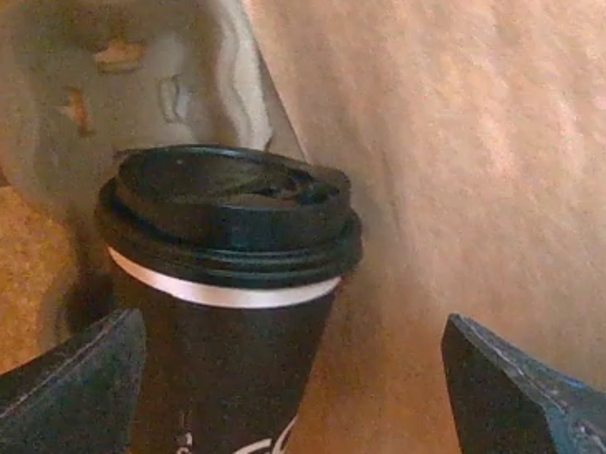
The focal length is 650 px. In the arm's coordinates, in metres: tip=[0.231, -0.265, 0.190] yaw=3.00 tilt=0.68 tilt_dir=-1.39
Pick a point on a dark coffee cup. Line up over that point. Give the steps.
Dark coffee cup: at (232, 242)
Where the gripper would land: (324, 286)
Error right in the picture ≈ -0.023 m
Error up in the picture ≈ 0.013 m
Picture right, in the arm's axes = (cos(yaw), sin(yaw)) = (cos(3.00), sin(3.00)) = (-0.990, 0.141)
Picture up, in the arm's axes = (-sin(yaw), cos(yaw)) = (-0.141, -0.990)
Move = error right × picture right + error up × picture up = -0.023 × (-0.990, 0.141) + 0.013 × (-0.141, -0.990) = (0.021, -0.016) m
New position = tip + move = (0.231, -0.265) + (0.021, -0.016) = (0.252, -0.281) m
Distance to move = √(0.021² + (-0.016)²) = 0.026 m
Already lined up (within 0.02 m)? 0.026 ≥ 0.02, so no
